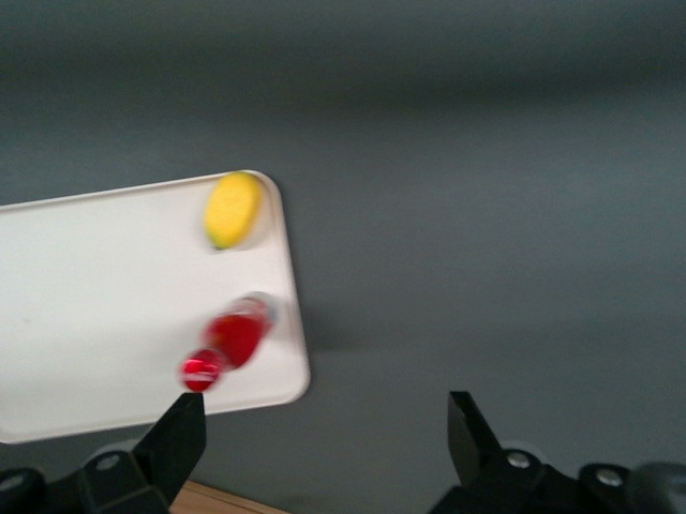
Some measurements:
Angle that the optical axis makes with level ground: 85°
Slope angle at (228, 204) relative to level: 13°
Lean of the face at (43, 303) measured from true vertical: 90°
